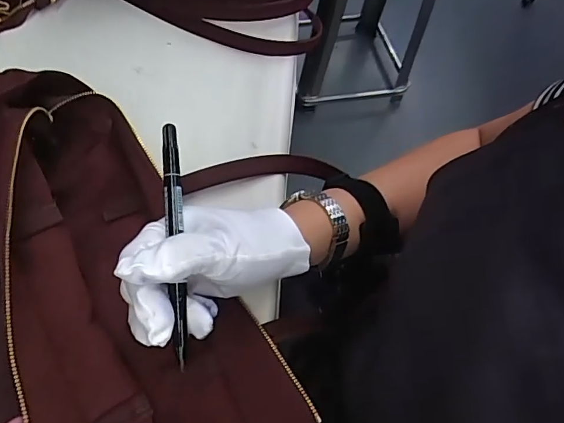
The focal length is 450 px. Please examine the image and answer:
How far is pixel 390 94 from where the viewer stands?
52.59 inches

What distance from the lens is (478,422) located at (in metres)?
0.170

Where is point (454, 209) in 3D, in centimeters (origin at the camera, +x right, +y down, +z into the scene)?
(8.9, -0.1, 24.8)

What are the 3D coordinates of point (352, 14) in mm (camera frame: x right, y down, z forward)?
(212, -609, 1420)

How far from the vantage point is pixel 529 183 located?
210 millimetres

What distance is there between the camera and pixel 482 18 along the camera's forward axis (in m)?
1.563

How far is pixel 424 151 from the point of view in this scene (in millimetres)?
384

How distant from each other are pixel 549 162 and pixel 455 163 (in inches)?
2.68

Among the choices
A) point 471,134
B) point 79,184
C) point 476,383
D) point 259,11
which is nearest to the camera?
point 476,383

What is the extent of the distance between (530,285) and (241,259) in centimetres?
13.7

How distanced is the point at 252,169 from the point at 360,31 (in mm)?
1289

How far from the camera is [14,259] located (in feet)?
0.848

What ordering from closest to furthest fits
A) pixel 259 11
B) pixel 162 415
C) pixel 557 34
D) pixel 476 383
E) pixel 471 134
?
pixel 476 383, pixel 162 415, pixel 471 134, pixel 259 11, pixel 557 34

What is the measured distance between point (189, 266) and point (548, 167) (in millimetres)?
169

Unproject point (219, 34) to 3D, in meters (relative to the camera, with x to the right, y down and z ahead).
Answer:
(-0.064, -0.177, 0.444)

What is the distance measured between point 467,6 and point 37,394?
1.664 m

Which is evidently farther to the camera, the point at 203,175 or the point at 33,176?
the point at 203,175

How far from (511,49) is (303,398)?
1720mm

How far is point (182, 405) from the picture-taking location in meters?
0.268

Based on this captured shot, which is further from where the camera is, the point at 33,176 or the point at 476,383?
the point at 33,176

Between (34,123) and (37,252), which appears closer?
(37,252)

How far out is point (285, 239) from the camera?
0.286 m

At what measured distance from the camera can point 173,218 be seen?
0.249m
